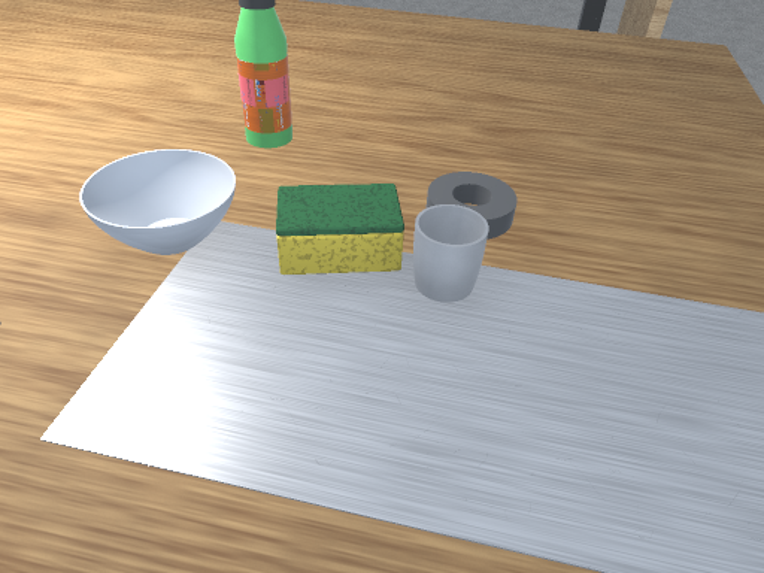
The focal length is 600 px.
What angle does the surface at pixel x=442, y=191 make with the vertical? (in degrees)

90 degrees

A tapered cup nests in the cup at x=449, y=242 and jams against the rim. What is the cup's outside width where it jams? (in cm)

4 centimeters

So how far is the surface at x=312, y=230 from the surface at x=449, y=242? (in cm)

10 centimeters

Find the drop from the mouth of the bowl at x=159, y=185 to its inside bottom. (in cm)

4 centimeters

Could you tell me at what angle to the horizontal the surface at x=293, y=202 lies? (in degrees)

0 degrees

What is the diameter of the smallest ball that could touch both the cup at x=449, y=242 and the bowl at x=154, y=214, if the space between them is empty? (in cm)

13 centimeters

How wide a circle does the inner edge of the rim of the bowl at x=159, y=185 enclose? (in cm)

10 centimeters

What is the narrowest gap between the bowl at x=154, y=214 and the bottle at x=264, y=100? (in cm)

10 centimeters

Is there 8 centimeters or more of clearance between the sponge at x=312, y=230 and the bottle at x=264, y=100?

yes

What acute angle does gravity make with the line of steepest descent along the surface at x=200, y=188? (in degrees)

37 degrees

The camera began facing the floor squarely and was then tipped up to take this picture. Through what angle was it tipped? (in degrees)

49 degrees

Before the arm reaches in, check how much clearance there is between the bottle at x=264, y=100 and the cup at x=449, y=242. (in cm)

21 centimeters

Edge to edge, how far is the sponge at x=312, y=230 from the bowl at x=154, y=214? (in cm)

3 centimeters

